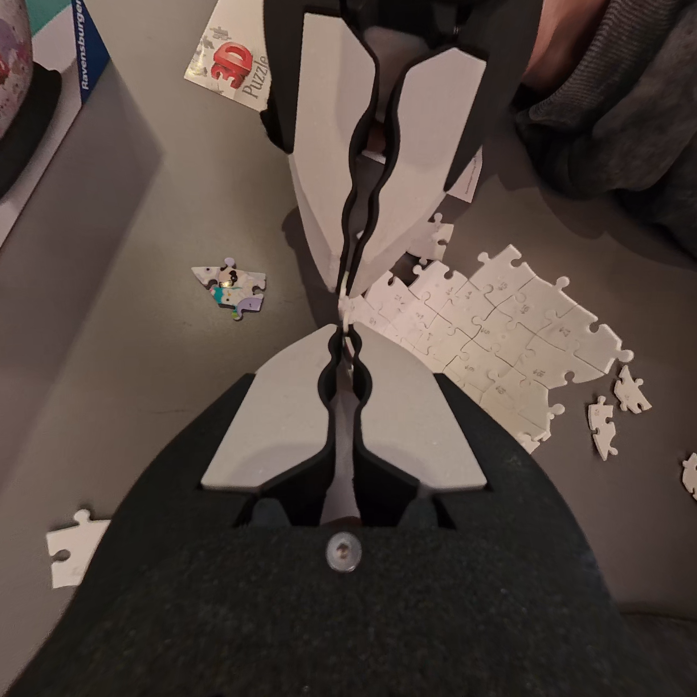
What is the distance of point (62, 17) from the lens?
0.461 feet

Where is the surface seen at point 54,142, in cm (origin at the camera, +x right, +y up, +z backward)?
(-15.8, 11.0, -15.7)

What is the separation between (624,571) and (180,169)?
1.350 ft

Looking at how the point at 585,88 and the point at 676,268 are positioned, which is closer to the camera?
the point at 585,88

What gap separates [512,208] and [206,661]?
0.293 m

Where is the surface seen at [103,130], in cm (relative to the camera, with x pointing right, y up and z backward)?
(-14.0, 12.5, -16.8)

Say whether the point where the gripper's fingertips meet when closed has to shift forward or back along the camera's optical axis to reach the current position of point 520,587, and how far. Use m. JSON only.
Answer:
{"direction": "back", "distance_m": 0.098}

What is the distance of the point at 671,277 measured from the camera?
27.3 centimetres

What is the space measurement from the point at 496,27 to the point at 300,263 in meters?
0.131

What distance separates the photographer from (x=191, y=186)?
0.176 meters

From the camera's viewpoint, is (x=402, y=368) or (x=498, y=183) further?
(x=498, y=183)

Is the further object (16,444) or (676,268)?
(676,268)

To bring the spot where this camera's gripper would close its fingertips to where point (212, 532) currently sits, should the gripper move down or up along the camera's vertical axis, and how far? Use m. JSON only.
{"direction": "down", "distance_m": 0.044}

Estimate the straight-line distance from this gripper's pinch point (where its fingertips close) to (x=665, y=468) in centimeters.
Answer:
29.9

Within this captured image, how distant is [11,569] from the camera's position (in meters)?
0.133

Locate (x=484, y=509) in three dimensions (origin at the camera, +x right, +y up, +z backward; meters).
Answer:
(0.027, -0.032, -0.059)

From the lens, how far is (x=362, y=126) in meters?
0.111

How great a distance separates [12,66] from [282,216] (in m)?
0.126

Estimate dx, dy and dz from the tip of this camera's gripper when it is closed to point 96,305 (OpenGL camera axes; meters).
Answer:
(-0.133, 0.013, -0.013)

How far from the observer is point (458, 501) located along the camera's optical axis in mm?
60

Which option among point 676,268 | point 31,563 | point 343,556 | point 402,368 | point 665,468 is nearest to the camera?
point 343,556

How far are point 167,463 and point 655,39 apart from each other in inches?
12.64

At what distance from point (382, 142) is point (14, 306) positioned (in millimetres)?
205

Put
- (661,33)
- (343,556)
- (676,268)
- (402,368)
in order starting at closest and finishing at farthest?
(343,556) < (402,368) < (661,33) < (676,268)

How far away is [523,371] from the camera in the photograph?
166 millimetres

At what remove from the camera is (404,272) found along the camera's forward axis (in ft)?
0.672

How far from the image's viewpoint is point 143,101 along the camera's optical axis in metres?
0.175
